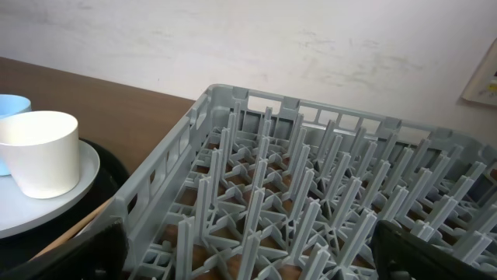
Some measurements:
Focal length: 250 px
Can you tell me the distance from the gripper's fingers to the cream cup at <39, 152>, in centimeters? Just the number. 26.5
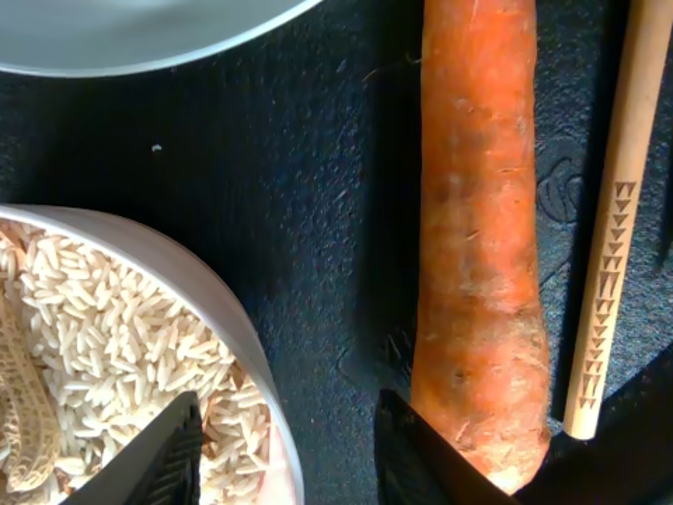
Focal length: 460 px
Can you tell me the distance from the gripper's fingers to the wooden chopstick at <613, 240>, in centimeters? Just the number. 8.8
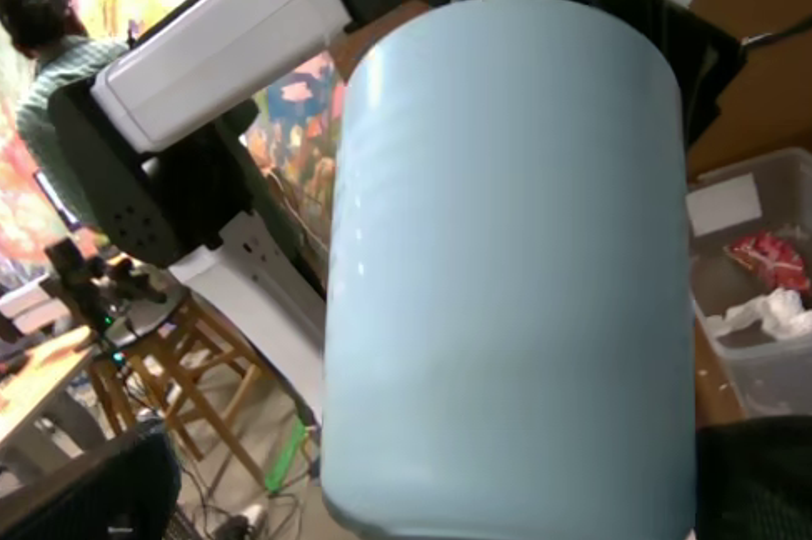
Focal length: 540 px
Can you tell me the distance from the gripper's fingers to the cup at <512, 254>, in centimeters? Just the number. 4.0
